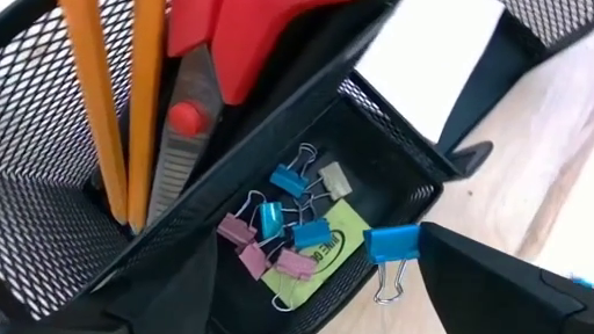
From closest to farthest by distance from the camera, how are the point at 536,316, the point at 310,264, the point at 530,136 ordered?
the point at 536,316
the point at 310,264
the point at 530,136

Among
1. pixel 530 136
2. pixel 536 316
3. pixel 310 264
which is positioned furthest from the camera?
pixel 530 136

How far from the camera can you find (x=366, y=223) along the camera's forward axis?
6.89 inches

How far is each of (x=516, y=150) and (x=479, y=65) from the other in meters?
0.046

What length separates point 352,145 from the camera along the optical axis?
17.9 centimetres

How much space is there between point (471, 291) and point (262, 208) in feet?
0.337

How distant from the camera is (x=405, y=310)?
0.171 metres

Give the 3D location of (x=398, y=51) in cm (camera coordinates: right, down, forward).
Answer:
(5.0, -5.7, 18.9)

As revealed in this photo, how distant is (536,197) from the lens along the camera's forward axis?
185mm

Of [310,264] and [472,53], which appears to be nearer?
[310,264]

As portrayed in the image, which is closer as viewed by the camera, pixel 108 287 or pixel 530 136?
pixel 108 287

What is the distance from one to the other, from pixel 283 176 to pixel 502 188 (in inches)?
4.18

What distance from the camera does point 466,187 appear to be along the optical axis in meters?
0.183

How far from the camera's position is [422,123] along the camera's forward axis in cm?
18.5

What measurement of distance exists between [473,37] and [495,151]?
0.059m

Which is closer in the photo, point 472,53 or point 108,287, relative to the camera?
point 108,287

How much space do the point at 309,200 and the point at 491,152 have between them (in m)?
0.093

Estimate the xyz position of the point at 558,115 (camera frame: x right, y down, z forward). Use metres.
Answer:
(0.131, -0.026, 0.193)

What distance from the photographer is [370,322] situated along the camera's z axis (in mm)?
169

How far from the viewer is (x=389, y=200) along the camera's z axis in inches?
6.98

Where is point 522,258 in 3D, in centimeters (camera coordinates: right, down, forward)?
(10.6, 4.3, 18.0)

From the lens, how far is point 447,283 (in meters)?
0.091

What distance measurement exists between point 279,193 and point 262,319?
5.6 cm
